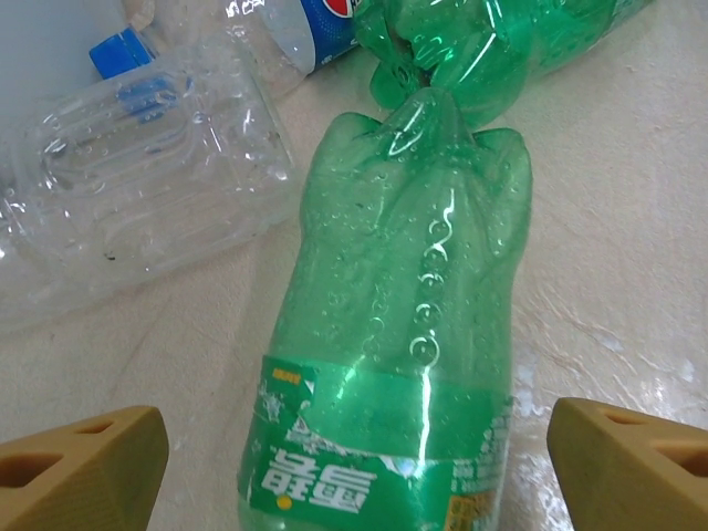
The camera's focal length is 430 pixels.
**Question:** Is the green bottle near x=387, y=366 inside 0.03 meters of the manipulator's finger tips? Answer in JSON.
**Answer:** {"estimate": true}

